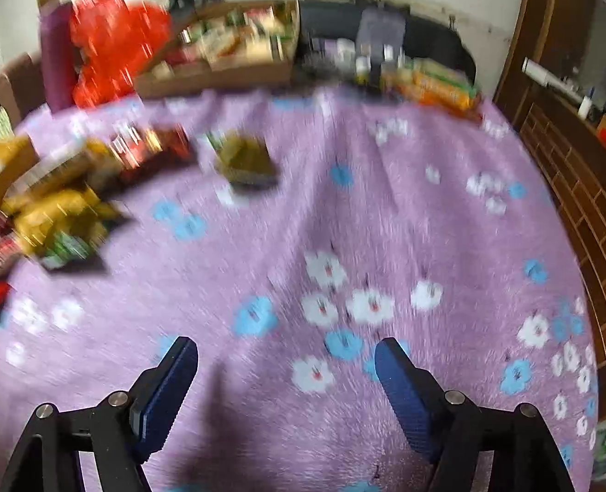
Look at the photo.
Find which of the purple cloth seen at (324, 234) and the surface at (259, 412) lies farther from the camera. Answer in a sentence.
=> Between the purple cloth seen at (324, 234) and the surface at (259, 412), the one lying at greater depth is the purple cloth seen at (324, 234).
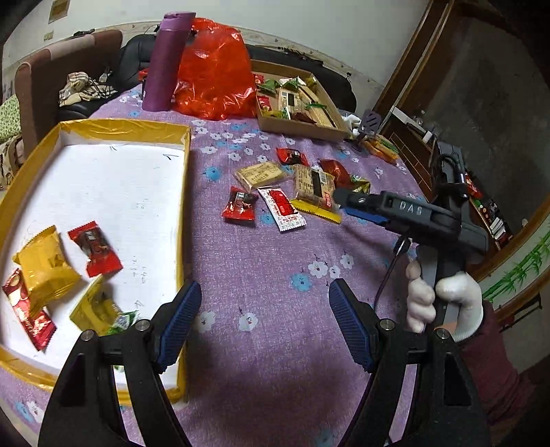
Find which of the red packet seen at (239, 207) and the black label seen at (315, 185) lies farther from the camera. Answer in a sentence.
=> Between the red packet seen at (239, 207) and the black label seen at (315, 185), the one lying at greater depth is the black label.
